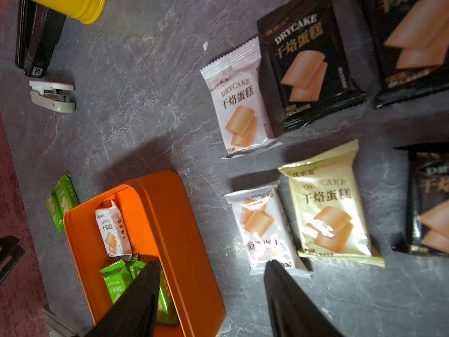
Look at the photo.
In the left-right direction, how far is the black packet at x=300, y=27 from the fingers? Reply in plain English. The left/right gap between the gripper fingers and the black packet at x=300, y=27 measures 0.062 metres to the right.
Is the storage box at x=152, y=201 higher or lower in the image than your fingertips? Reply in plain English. In the image, the storage box at x=152, y=201 appears higher than the fingertips.
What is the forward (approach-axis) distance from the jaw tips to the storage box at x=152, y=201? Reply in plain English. In the gripper's forward direction, the gap from the tips to the storage box measures 0.087 metres.
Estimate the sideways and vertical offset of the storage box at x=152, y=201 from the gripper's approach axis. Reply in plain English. To center the storage box at x=152, y=201 on the tool axis, the gripper moves 0.057 metres to the left and 0.024 metres down.
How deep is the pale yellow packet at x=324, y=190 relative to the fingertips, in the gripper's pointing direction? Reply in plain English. Along the gripper's pointing direction, the pale yellow packet at x=324, y=190 lies ahead of the fingertips by 0.055 metres.
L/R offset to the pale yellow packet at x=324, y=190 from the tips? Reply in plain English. Measured sideways from the fingers, the position of the pale yellow packet at x=324, y=190 is 0.084 metres to the right.
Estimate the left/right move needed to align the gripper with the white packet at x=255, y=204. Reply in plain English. In the left-right direction, the white packet at x=255, y=204 is displaced from the claw by 0.040 metres to the right.
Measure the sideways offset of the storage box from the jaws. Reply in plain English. In the left-right direction, the storage box is displaced from the claw by 0.057 metres to the left.
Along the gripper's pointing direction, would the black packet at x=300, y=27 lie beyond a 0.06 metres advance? yes
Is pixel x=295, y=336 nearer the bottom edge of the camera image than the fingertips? Yes.
